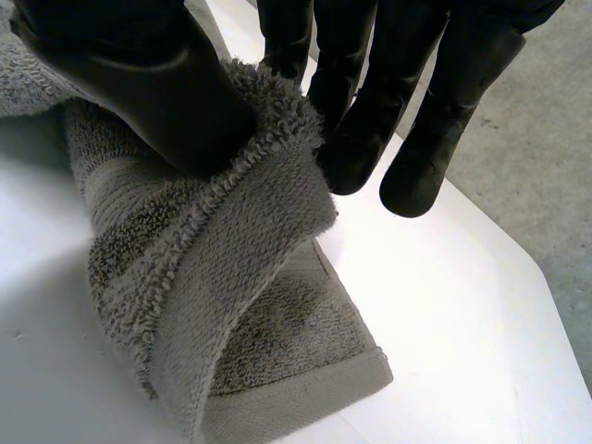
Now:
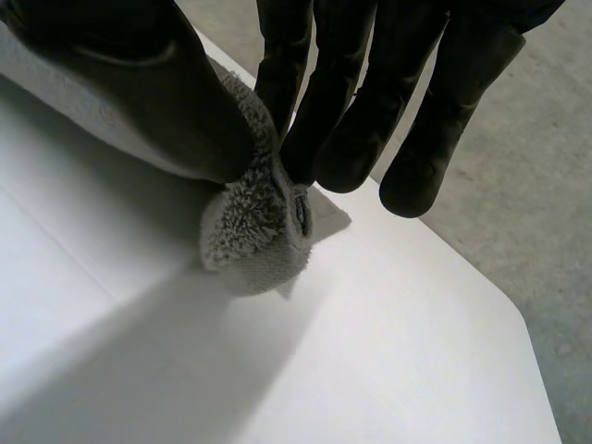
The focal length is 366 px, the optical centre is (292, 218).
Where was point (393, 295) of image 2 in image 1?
[422, 239]
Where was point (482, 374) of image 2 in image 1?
[512, 322]
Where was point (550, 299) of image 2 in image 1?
[572, 254]
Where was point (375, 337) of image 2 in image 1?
[408, 278]
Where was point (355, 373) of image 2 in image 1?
[393, 312]
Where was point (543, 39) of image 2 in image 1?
out of view
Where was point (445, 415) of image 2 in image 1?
[482, 359]
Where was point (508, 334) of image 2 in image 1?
[531, 286]
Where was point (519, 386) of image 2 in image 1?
[546, 336]
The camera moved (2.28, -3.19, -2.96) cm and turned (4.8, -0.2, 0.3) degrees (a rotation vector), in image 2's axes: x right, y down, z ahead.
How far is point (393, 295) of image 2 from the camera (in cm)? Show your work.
Match in image 1: (422, 239)
Lens distortion: small
Without the rotation = (422, 239) rotated by (-4.8, 0.2, -0.3) degrees = (425, 269)
Parallax in x = 425 - 393 = 32 px
Pixels from centre = 425 - 292 = 133 px
Depth = (focal length · move right - pixels from centre · move ahead) / parallax = (366 · 2.28 - 133 · (-2.96)) / 32 = (834.48 - (-393.68)) / 32 = 1228.16 / 32 = 38.4 cm
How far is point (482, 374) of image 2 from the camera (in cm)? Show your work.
Match in image 1: (512, 322)
Lens distortion: small
Without the rotation = (512, 322) rotated by (-4.8, 0.2, -0.3) degrees = (521, 355)
Parallax in x = 521 - 482 = 39 px
Pixels from centre = 521 - 292 = 229 px
Depth = (focal length · move right - pixels from centre · move ahead) / parallax = (366 · 2.28 - 229 · (-2.96)) / 39 = (834.48 - (-677.84)) / 39 = 1512.32 / 39 = 38.8 cm
